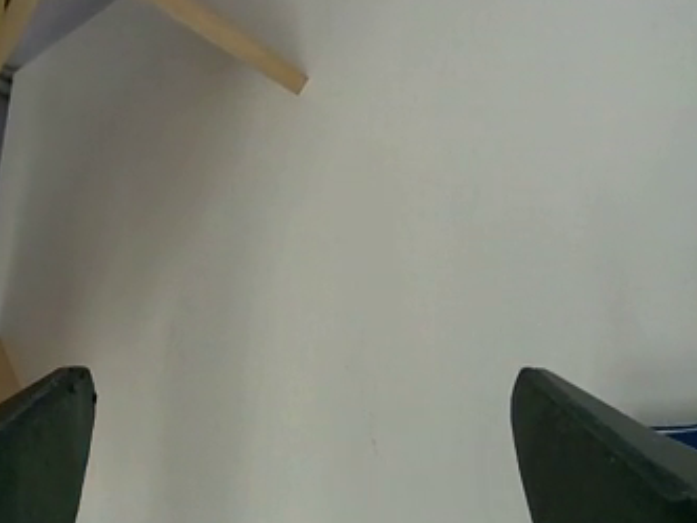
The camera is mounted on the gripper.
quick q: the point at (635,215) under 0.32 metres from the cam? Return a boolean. false
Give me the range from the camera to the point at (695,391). 0.373 metres
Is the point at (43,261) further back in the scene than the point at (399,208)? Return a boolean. true
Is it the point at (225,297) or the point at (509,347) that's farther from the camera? the point at (225,297)
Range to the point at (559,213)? 0.443 metres
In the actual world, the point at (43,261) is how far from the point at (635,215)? 0.581 metres
